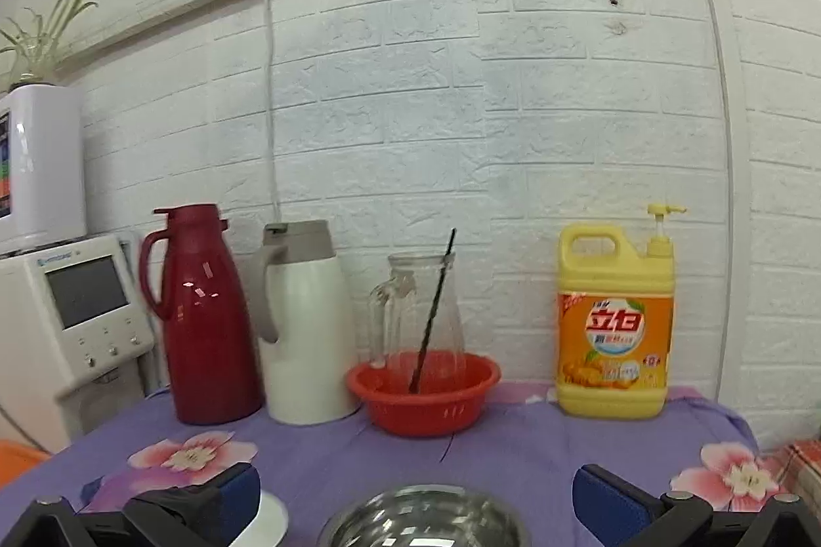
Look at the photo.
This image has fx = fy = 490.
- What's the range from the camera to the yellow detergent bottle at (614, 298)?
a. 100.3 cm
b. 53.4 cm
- b.
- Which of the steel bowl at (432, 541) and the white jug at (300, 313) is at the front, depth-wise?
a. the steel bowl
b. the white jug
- a.
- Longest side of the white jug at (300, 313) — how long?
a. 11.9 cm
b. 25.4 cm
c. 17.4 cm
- b.
